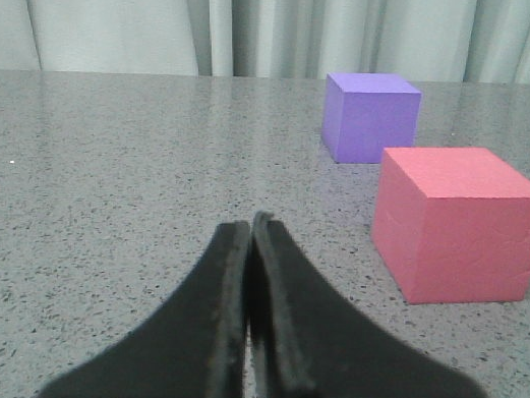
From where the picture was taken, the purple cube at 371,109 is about 38.6cm away.
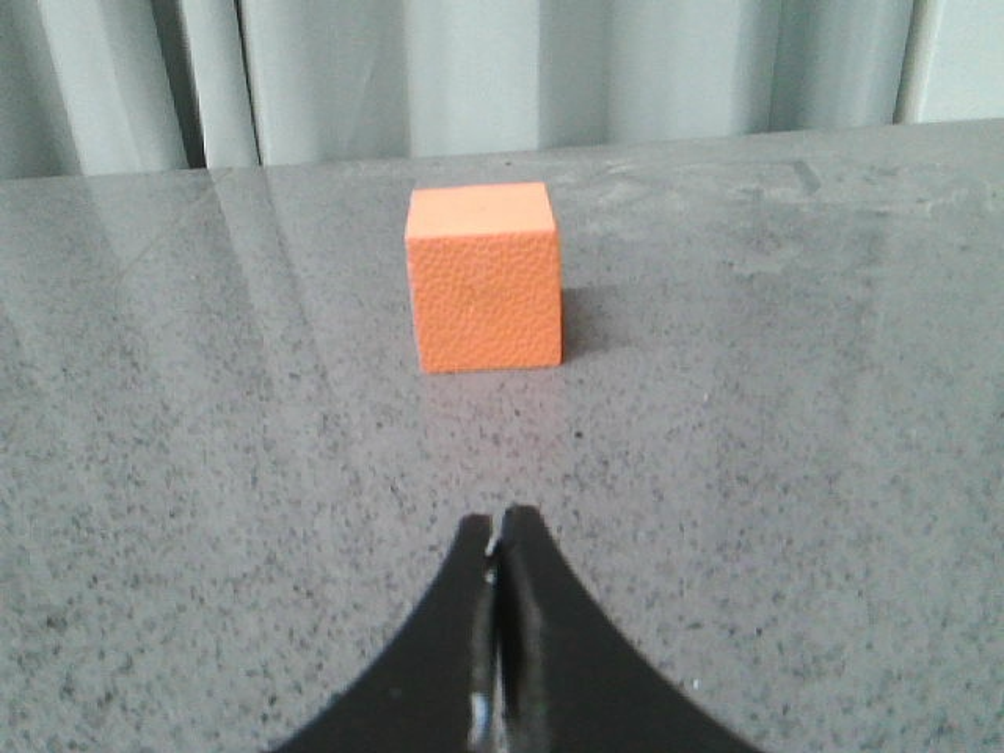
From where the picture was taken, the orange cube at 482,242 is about 29.5cm away.
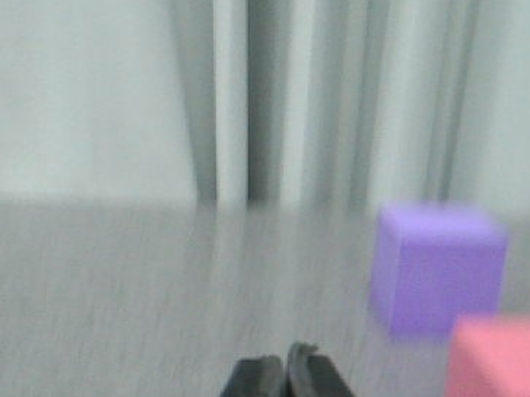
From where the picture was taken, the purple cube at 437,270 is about 39.8cm away.
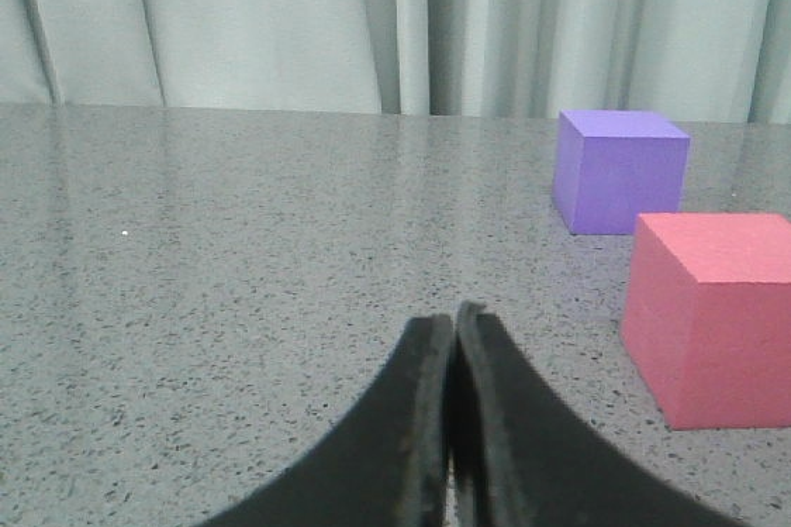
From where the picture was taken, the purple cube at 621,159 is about 38.6cm away.
